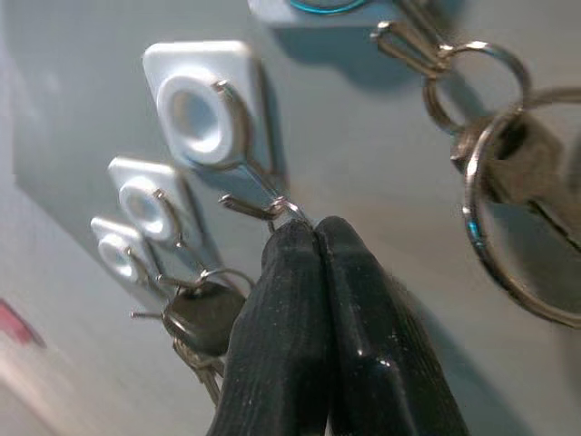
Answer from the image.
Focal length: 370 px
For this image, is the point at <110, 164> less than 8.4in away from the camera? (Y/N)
Y

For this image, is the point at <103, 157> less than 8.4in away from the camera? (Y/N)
Y

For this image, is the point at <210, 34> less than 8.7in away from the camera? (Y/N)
Y

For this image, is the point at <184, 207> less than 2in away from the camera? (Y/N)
N

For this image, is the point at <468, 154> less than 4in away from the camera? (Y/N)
Y

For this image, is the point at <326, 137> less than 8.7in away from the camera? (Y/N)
Y

